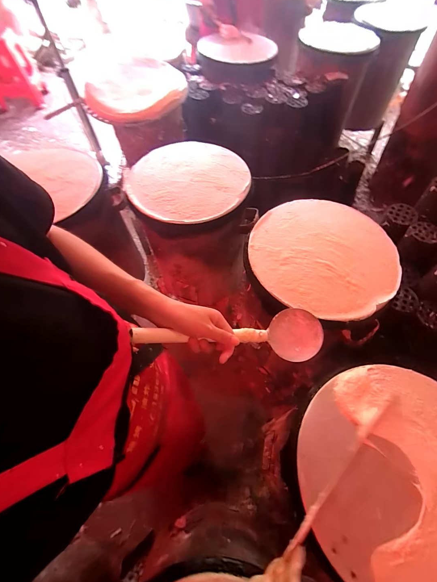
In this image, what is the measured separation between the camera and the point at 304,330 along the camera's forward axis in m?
0.47

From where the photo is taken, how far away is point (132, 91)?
1.04 metres

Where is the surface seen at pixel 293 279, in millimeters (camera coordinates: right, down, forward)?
(181, -26, 614)

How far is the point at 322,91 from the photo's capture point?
125.5 centimetres

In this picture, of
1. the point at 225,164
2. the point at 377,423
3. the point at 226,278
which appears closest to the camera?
the point at 377,423

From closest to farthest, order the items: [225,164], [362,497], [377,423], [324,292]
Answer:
[362,497], [377,423], [324,292], [225,164]

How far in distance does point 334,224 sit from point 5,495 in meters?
0.76

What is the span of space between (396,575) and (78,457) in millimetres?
489

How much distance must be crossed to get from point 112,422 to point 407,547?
19.09 inches

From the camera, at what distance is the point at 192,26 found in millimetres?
2071

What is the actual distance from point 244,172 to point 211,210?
0.20 meters

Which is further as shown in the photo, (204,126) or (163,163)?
(204,126)

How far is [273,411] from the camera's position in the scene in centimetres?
116.5

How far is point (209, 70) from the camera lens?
4.366 feet

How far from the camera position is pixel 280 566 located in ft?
1.08

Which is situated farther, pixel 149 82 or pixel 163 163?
pixel 149 82

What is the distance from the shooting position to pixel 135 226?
1501 mm

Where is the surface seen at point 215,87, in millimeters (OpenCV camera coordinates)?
(-12, -985, 1312)

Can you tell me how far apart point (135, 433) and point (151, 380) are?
0.260ft

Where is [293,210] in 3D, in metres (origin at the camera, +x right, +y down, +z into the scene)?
(0.211, -0.225, 0.733)

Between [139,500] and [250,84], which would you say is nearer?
[139,500]

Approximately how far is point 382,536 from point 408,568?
4.6 centimetres

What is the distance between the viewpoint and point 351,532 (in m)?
0.38
